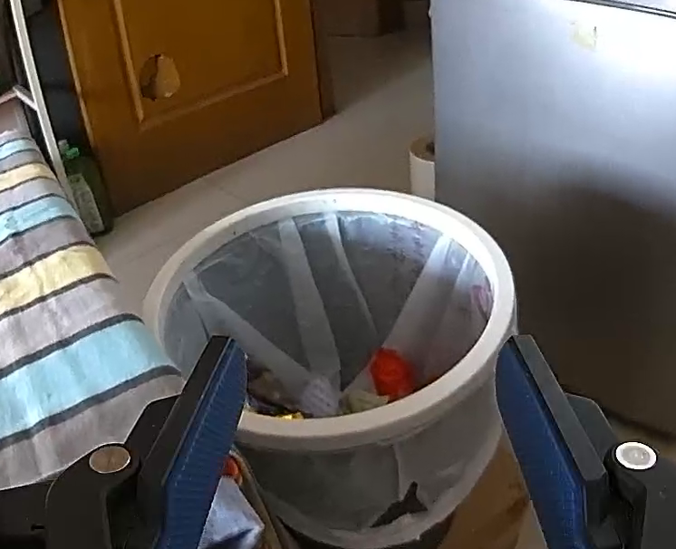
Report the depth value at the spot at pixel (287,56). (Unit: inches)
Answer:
about 63.6 inches
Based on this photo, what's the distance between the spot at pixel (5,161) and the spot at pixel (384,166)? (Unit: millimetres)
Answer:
about 1157 millimetres
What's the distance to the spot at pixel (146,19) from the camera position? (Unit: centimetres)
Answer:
about 126.2 centimetres
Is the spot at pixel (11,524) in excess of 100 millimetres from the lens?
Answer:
no
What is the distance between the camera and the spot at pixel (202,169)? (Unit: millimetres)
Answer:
about 1569 millimetres
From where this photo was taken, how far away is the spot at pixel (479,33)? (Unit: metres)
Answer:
about 0.616 metres
